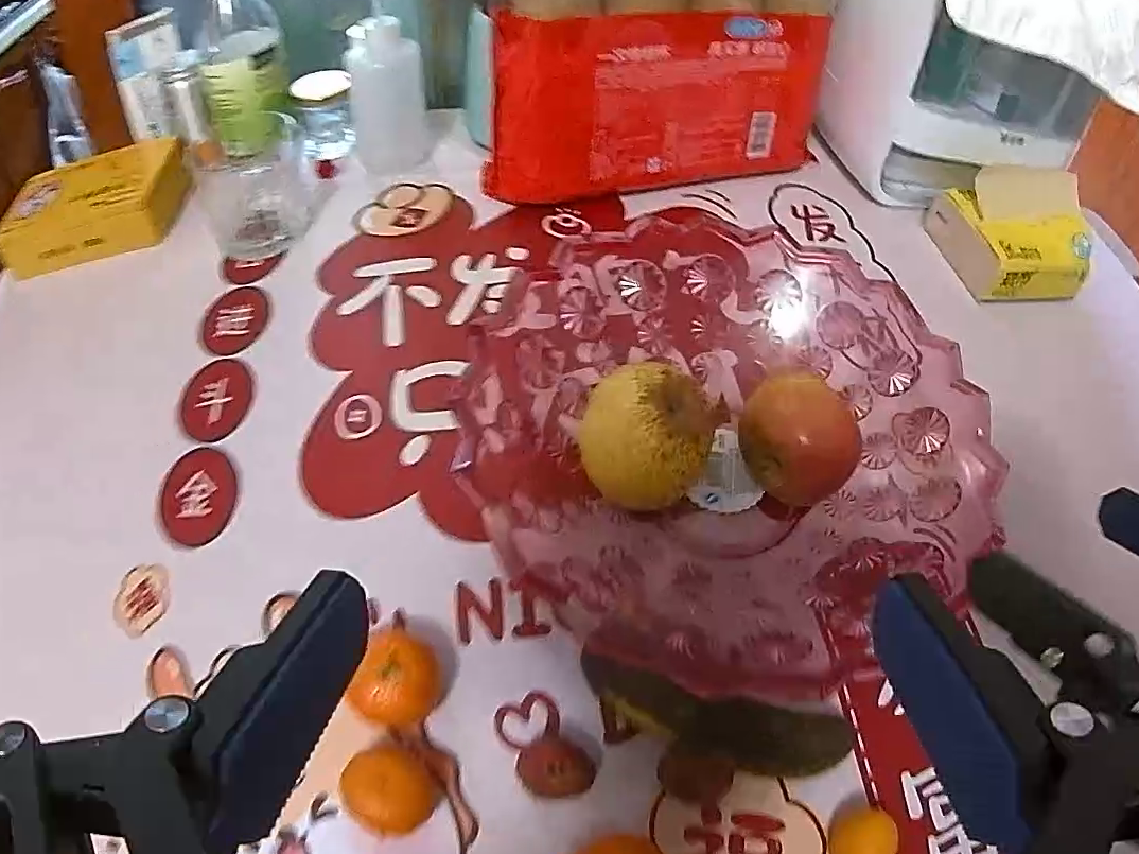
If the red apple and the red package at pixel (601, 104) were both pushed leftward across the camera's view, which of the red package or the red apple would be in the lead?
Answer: The red package
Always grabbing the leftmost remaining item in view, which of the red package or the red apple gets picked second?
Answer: The red apple
